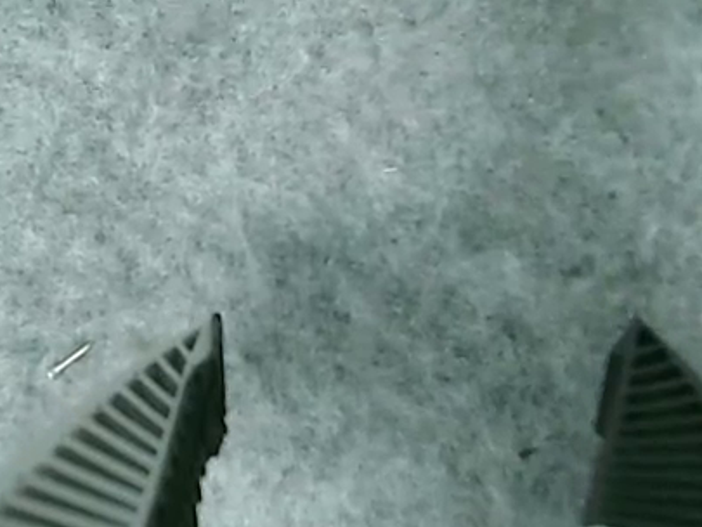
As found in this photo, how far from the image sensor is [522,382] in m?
0.138

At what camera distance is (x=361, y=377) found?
0.442ft

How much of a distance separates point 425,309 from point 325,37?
1.93 inches

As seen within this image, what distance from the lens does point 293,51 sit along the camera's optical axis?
129mm

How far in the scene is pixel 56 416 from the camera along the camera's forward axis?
12.9cm

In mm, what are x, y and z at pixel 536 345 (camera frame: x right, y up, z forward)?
(31, -14, 138)

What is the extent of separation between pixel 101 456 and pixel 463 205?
0.072m

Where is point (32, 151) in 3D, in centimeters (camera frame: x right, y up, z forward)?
(-5.2, 1.8, 12.5)

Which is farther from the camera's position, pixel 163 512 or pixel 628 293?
pixel 628 293

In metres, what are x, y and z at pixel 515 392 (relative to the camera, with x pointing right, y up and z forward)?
(0.028, -0.022, 0.138)

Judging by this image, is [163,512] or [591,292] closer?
[163,512]

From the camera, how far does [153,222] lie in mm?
129

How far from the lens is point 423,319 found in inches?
5.33

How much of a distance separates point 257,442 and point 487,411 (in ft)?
0.128

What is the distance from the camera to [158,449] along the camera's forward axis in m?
0.094

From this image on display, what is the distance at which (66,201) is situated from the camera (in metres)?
0.127

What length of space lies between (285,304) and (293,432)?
21 mm

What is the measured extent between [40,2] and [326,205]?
0.058 m

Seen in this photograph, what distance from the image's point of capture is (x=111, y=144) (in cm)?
12.7

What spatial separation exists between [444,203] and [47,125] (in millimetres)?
67
